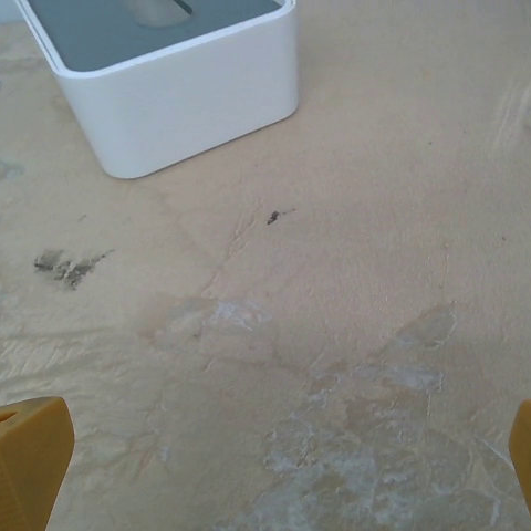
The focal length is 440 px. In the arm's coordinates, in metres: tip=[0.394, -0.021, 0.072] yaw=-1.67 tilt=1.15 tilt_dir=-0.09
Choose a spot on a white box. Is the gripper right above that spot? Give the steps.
White box: pixel (151, 110)
Where the gripper would land: (297, 484)
Gap right in the picture: about -0.067 m
Gap up in the picture: about 0.153 m
Picture right, in the arm's axes = (cos(yaw), sin(yaw)) = (cos(-1.67), sin(-1.67)) = (-0.099, -0.995)
Picture up, in the arm's axes = (-sin(yaw), cos(yaw)) = (0.995, -0.099)
Move = gap right * picture right + gap up * picture up = -0.067 * (-0.099, -0.995) + 0.153 * (0.995, -0.099) = (0.159, 0.052) m
Goal = tip + move = (0.394, -0.021) + (0.159, 0.052) = (0.553, 0.031) m
Length of the move = sqrt(0.159^2 + 0.052^2) = 0.167 m
Lined up (within 0.02 m)? 0.167 >= 0.02, so no
